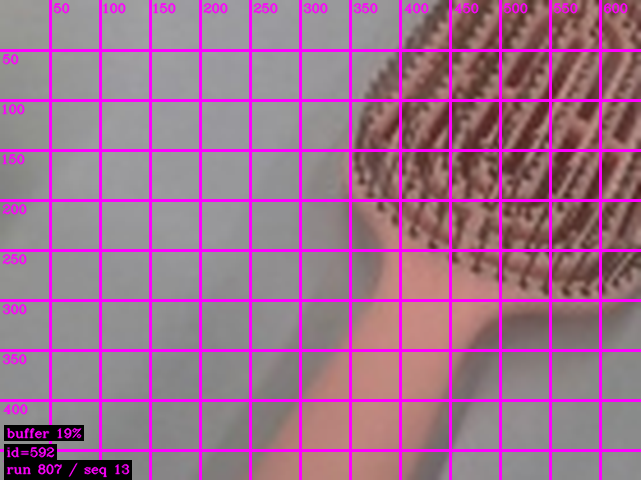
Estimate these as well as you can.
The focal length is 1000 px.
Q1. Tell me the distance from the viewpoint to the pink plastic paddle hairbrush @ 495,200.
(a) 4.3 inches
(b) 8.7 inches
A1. b

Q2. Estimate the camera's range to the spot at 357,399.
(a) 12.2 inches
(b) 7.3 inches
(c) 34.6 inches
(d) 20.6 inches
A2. b

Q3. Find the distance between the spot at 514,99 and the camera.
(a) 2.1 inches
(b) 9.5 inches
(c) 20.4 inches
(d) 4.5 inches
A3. b

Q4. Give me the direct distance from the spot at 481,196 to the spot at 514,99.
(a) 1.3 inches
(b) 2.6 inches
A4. a

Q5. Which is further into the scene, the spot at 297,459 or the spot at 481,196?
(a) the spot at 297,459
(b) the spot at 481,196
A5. b

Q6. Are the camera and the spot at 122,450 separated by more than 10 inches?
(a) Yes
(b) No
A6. b

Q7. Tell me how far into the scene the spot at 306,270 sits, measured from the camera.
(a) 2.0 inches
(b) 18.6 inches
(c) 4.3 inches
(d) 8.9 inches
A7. d

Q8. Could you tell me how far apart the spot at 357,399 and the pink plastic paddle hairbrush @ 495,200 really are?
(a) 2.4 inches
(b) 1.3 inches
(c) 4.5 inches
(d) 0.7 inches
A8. a

